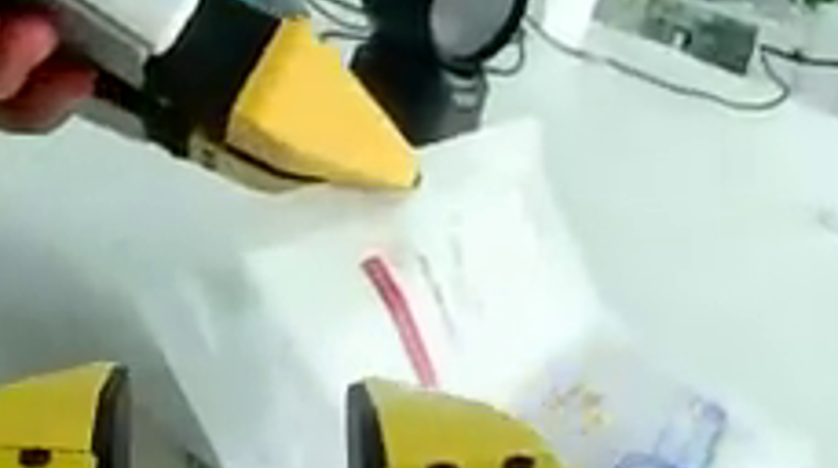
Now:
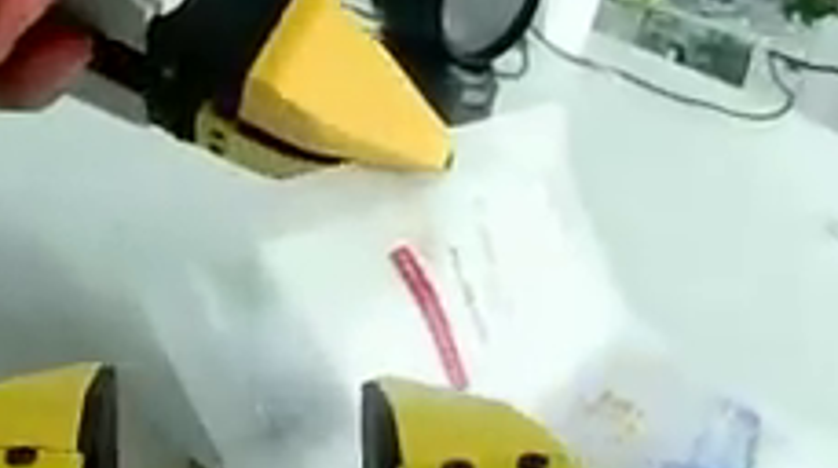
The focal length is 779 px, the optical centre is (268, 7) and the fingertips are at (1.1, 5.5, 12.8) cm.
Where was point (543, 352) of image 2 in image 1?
[513, 348]
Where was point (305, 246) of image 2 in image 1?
[285, 257]
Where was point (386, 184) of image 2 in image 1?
[355, 202]
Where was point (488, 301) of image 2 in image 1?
[457, 302]
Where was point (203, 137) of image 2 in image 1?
[196, 155]
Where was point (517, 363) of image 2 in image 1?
[487, 360]
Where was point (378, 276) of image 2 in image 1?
[351, 282]
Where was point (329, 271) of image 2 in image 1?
[306, 279]
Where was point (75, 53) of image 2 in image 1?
[79, 84]
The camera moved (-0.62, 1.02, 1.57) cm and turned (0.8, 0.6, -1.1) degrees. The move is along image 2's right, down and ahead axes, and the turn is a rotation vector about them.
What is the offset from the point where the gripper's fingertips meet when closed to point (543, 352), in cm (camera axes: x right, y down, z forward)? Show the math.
Same point in image 1: (513, 348)
Lens distortion: too large to triangulate
Estimated depth ≈ 17.7 cm
Right of the camera ≈ 7.1 cm
Down from the camera ≈ 8.9 cm
Offset = (right, down, depth) - fingertips = (7.1, 8.9, 17.7) - (1.1, 5.5, 12.8) = (6.0, 3.4, 4.9) cm
If I closed now, would that point be between the fingertips? no
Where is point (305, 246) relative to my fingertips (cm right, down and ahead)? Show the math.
Same point in image 1: (285, 257)
Lens distortion: small
Corrected for the turn = (285, 257) rotated by (-0.8, -0.6, 1.1) degrees = (272, 269)
Parallax in x = 272 - 305 = -33 px
Pixels from centre = 272 - 268 = 4 px
Depth = (focal length * move right - pixels from centre * move ahead) / parallax = (779 * (-0.62) - 4 * 1.57) / (-33) = (-482.98 - 6.28) / (-33) = -489.26 / (-33) = 14.8 cm
Right of the camera ≈ 0.7 cm
Down from the camera ≈ 4.7 cm
Offset = (right, down, depth) - fingertips = (0.7, 4.7, 14.8) - (1.1, 5.5, 12.8) = (-0.4, -0.8, 2.0) cm
If I closed now, would that point be between the fingertips? no
